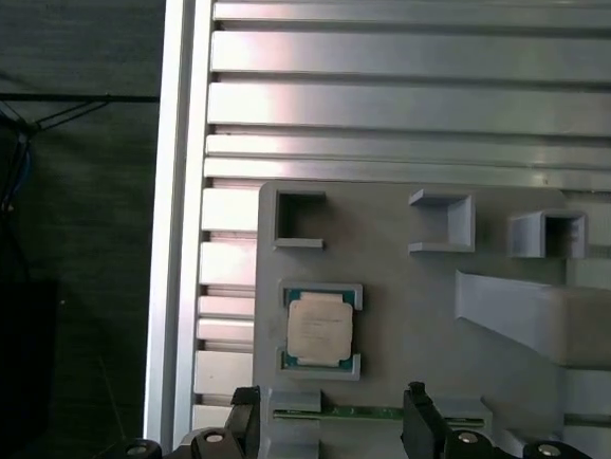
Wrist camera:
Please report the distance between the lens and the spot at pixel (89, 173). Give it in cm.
Around 121.2 cm.
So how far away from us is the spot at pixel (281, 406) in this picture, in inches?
It's about 10.8 in away.
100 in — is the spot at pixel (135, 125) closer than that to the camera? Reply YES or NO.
YES.
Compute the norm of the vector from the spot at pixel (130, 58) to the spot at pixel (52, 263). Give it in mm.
Looks like 636 mm.
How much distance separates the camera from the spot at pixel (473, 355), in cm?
29.0 cm, roughly.
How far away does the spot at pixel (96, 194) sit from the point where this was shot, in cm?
I'd estimate 120.6 cm.
